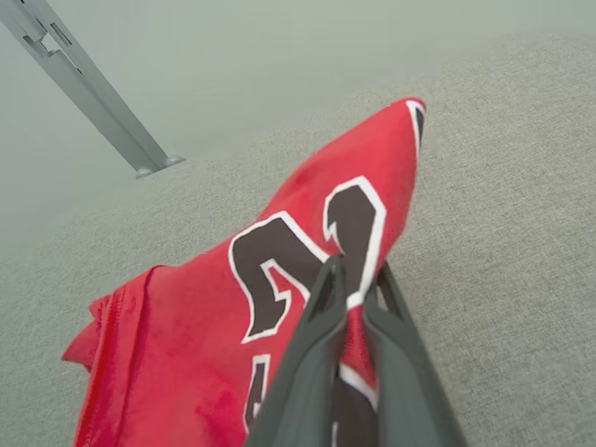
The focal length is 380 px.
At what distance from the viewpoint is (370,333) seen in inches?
2.90

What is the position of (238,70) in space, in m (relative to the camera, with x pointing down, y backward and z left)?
(-0.260, -0.663, 0.099)

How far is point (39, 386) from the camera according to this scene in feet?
0.888

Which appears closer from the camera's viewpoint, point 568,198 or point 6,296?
point 568,198

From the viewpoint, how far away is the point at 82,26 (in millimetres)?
608

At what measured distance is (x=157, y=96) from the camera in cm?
68.7

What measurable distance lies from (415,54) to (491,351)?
61.9cm

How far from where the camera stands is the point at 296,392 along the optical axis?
6.5cm

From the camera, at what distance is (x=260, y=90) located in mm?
689

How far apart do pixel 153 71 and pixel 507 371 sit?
0.678 m

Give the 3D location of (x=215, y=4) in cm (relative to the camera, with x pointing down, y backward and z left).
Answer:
(-33.3, -59.6, 12.4)

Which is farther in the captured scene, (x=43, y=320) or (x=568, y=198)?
(x=43, y=320)

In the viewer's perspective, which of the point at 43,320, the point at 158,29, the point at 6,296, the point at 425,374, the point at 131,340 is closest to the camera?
the point at 425,374

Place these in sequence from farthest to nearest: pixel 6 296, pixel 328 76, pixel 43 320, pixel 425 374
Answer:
pixel 328 76 → pixel 6 296 → pixel 43 320 → pixel 425 374

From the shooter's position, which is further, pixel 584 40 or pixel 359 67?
pixel 359 67

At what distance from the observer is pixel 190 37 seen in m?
0.626

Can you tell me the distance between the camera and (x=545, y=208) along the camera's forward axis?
0.210 m

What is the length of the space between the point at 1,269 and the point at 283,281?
16.65 inches

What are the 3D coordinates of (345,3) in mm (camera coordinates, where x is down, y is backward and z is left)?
(-350, -602, -77)

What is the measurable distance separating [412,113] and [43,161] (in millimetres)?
820

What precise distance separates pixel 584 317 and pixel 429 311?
0.073m

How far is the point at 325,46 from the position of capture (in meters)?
0.645

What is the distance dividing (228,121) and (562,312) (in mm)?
656
